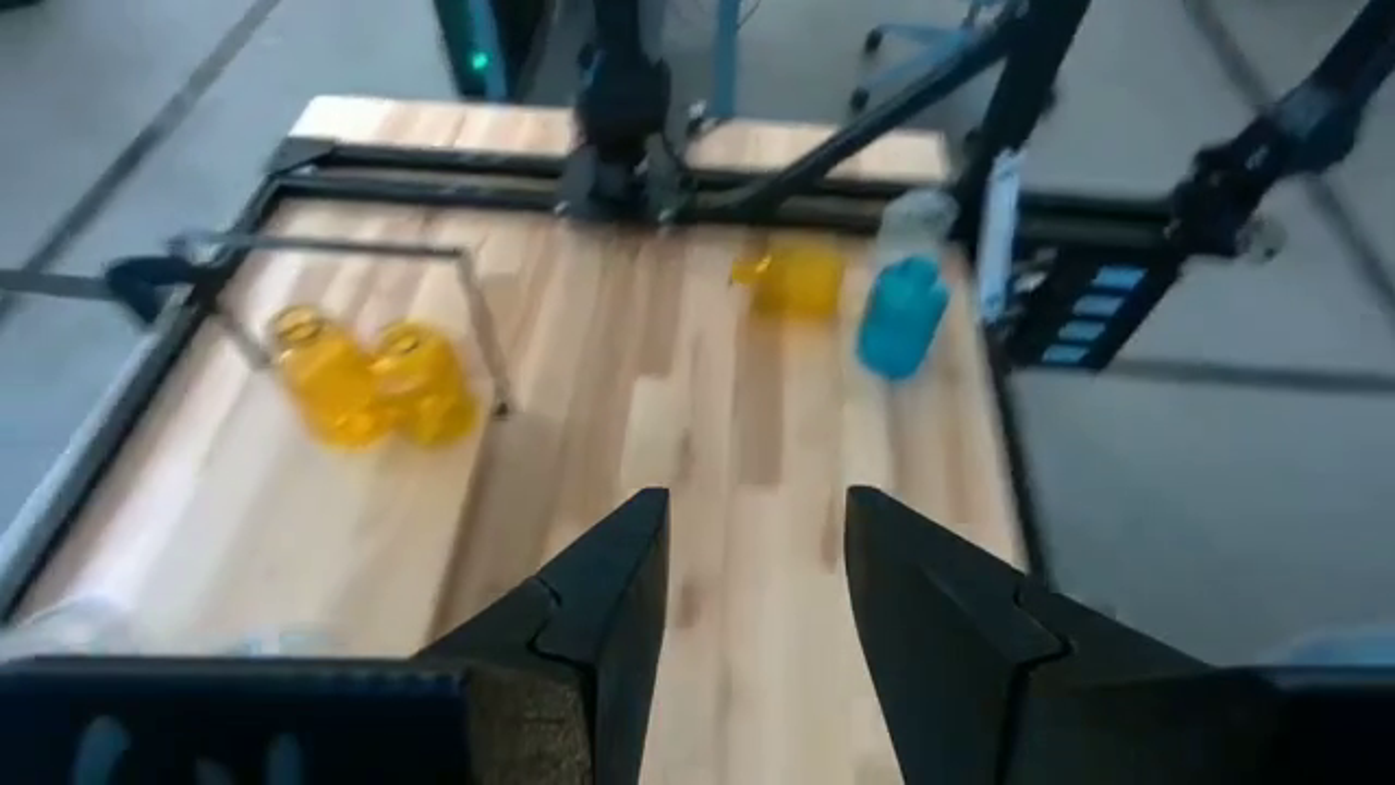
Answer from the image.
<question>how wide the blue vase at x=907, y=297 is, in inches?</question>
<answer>2.4in</answer>
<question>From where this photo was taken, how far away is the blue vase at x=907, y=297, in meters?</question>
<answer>0.577m</answer>
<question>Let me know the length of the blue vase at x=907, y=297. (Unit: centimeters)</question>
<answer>10.9cm</answer>
